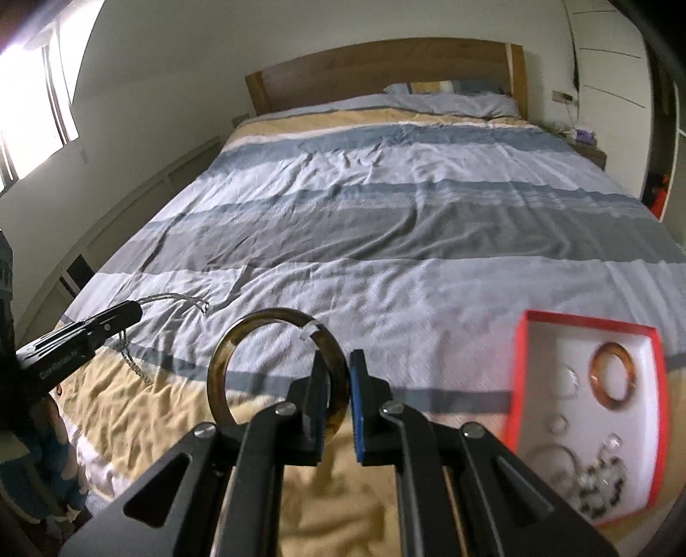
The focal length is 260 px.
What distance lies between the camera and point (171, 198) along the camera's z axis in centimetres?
144.5

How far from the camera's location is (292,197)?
572 millimetres

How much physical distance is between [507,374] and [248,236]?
1.567 feet

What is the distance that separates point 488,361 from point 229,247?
1.524 feet

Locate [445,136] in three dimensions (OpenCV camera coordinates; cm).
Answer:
(36.9, -53.1, 75.6)

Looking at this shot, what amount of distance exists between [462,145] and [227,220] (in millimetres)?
712

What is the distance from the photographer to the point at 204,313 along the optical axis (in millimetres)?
355

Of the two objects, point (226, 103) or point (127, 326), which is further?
point (226, 103)

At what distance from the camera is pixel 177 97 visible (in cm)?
123.3

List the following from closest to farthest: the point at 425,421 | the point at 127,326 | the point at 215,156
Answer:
the point at 425,421 < the point at 127,326 < the point at 215,156

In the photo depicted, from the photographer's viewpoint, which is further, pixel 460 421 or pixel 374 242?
pixel 374 242

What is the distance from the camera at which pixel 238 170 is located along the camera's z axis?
915 millimetres

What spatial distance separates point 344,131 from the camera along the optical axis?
993 mm

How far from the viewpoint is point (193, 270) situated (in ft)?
1.467

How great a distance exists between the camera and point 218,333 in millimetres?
321

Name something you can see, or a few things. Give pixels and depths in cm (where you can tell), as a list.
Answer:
- bangle [239,339]
- red tray [521,386]: 16.7 cm

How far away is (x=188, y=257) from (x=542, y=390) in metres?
0.616

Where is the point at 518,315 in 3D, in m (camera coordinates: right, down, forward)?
(0.200, 0.030, 0.244)
